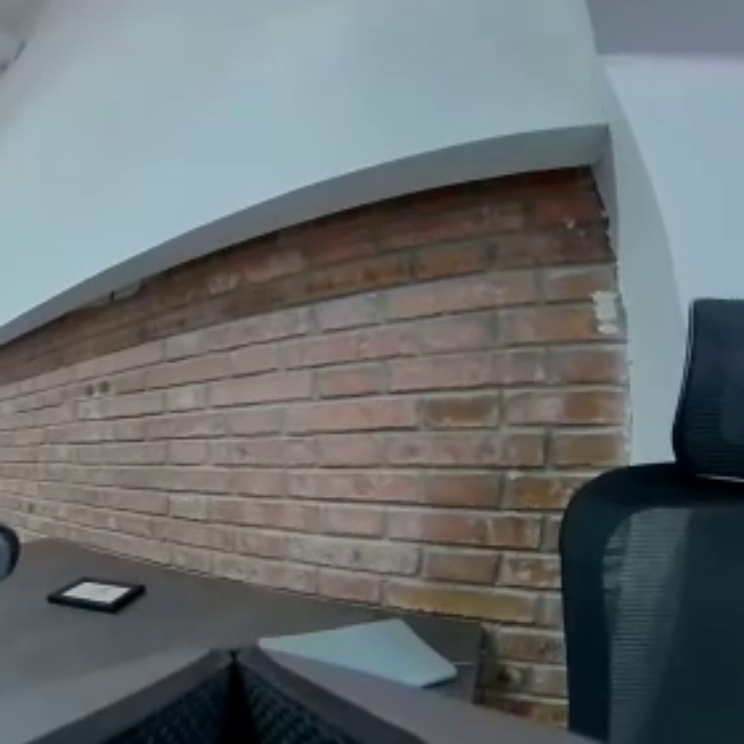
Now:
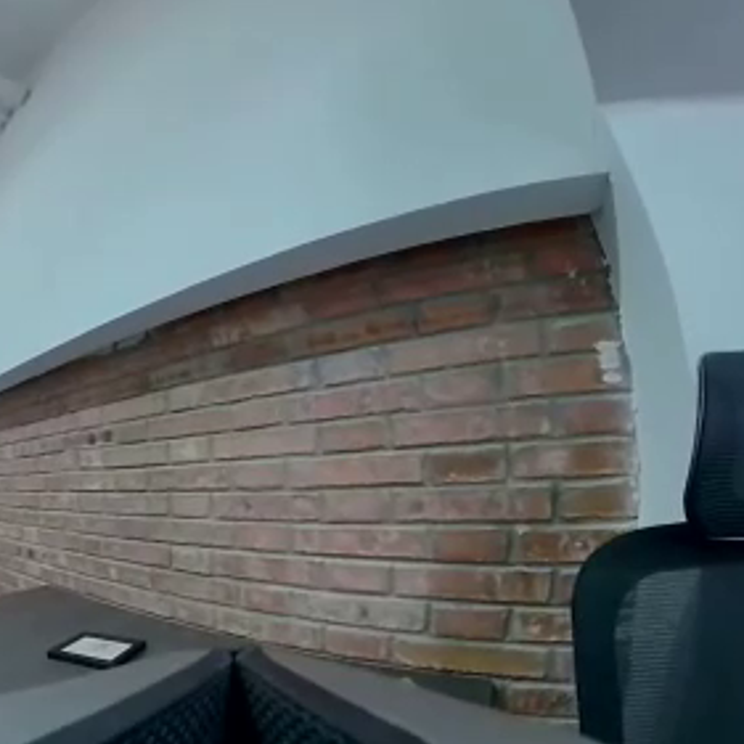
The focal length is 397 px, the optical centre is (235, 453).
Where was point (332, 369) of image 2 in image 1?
[329, 315]
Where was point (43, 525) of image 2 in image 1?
[43, 479]
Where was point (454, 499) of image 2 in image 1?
[447, 443]
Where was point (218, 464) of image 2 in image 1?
[215, 411]
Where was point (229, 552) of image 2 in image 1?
[225, 498]
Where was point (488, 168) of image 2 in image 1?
[487, 115]
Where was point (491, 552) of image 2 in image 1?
[483, 496]
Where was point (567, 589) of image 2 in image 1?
[556, 532]
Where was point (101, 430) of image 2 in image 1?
[99, 381]
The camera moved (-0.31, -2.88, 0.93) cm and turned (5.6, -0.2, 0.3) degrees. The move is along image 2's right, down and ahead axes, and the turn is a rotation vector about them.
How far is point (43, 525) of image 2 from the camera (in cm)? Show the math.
Match in image 1: (43, 479)
Lens distortion: too large to triangulate
Estimated depth ≈ 119.7 cm
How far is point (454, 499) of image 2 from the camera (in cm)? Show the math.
Match in image 1: (447, 443)
Lens distortion: too large to triangulate
Estimated depth ≈ 54.0 cm
